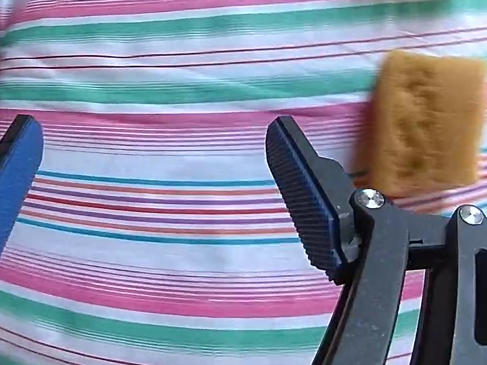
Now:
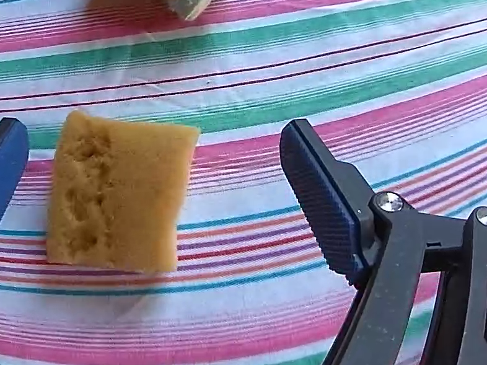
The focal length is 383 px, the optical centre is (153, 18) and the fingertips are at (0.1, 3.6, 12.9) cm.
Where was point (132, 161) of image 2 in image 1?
[451, 89]
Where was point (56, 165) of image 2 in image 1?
[373, 102]
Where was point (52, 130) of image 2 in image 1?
[341, 76]
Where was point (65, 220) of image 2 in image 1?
[395, 149]
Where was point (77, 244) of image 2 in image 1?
[405, 170]
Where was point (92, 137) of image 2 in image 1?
[416, 70]
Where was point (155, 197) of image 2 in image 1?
[469, 121]
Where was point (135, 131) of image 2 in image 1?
[448, 64]
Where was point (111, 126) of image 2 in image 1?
[430, 60]
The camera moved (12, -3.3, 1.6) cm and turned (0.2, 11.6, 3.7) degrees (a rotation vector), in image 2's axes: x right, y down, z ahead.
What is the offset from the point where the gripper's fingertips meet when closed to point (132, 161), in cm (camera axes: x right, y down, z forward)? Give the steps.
Match in image 1: (451, 89)
Lens distortion: too large to triangulate
Estimated depth ≈ 14.8 cm
Right of the camera ≈ -0.8 cm
Down from the camera ≈ 5.8 cm
From the fingertips = (right, down, depth) − fingertips = (-0.8, 5.8, 14.8) − (0.1, 3.6, 12.9) = (-0.9, 2.2, 1.9) cm
Is that point where the fingertips would close? no
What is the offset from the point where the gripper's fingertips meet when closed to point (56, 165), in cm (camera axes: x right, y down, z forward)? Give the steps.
Match in image 1: (373, 102)
Lens distortion: too large to triangulate
Estimated depth ≈ 15.5 cm
Right of the camera ≈ -4.2 cm
Down from the camera ≈ 6.5 cm
From the fingertips = (right, down, depth) − fingertips = (-4.2, 6.5, 15.5) − (0.1, 3.6, 12.9) = (-4.3, 2.9, 2.6) cm
Is that point where the fingertips would close? no
